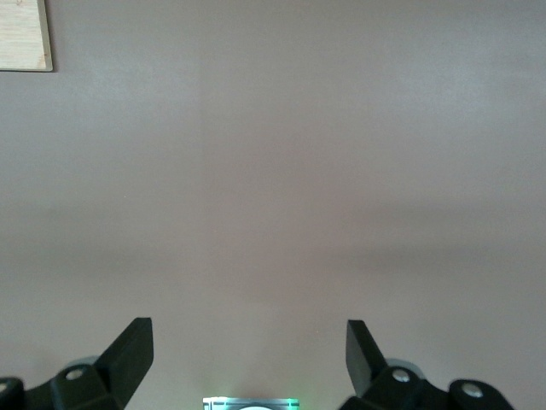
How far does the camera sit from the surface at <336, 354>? About 647 mm.
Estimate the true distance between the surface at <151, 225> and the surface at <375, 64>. About 465 mm.
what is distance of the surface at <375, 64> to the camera About 522 mm.
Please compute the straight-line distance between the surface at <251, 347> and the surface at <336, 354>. About 169 mm.
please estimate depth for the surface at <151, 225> About 587 mm.
